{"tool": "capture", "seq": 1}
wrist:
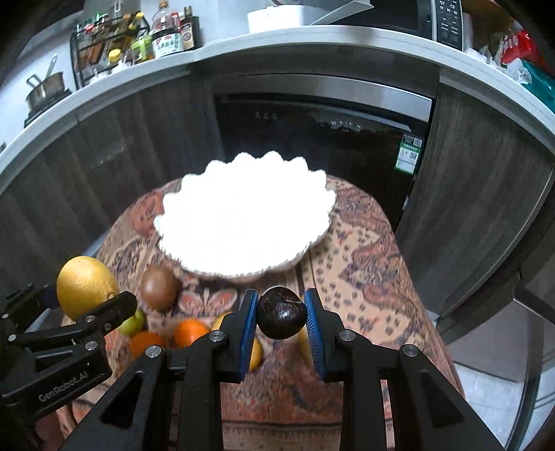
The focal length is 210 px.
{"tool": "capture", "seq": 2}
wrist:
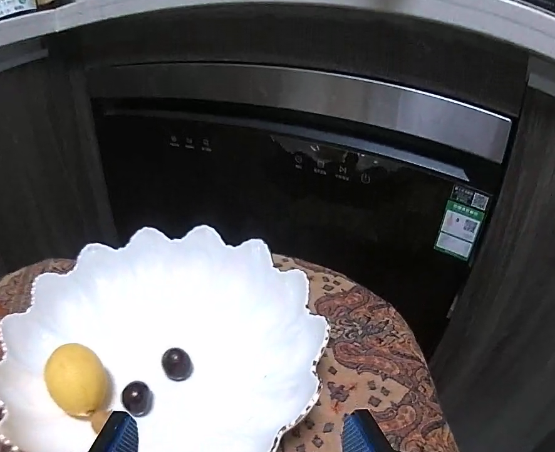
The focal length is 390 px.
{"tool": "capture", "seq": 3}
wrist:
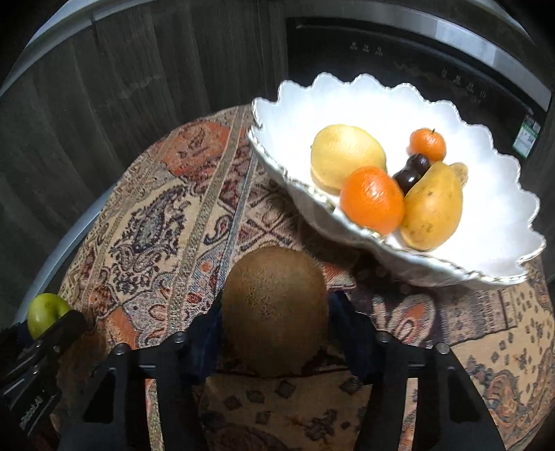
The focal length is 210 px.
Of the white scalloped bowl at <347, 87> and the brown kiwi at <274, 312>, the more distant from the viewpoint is the white scalloped bowl.
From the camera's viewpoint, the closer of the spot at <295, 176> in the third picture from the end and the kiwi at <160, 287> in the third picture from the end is the kiwi at <160, 287> in the third picture from the end.
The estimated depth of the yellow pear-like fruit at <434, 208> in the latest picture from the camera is eleven centimetres.
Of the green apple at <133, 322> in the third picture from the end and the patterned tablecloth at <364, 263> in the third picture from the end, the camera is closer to the green apple.
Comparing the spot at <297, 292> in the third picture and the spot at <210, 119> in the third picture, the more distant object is the spot at <210, 119> in the third picture.
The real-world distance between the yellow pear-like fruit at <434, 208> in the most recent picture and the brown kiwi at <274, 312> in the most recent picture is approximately twelve centimetres.
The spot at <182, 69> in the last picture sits twenty-eight centimetres from the camera.
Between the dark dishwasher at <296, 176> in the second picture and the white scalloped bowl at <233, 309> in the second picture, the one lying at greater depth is the dark dishwasher.
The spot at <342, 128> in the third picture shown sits fourteen centimetres from the camera.
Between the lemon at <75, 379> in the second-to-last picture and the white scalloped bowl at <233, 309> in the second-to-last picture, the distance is sixteen centimetres.
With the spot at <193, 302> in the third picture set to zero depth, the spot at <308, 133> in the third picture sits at six centimetres.
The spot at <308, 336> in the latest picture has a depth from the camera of nine centimetres.
